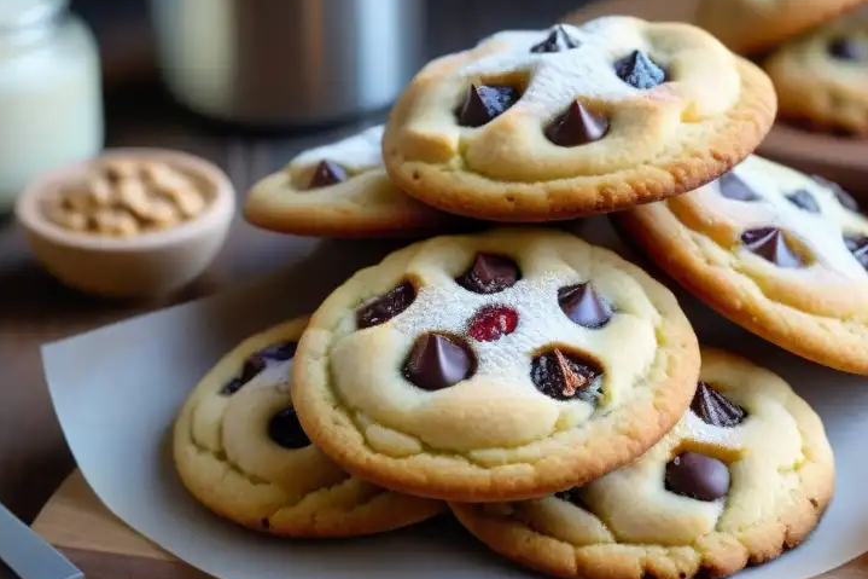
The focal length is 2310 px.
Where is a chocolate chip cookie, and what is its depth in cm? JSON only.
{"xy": [493, 365], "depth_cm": 44.4}
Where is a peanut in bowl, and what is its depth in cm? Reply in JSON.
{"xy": [128, 221], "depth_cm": 54.7}
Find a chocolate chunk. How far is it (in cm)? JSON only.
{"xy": [260, 364], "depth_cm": 48.2}
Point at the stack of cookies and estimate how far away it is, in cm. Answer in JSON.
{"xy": [559, 320], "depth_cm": 45.2}
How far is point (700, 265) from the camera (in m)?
0.47
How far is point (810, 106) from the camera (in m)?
0.60
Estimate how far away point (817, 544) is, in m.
0.45
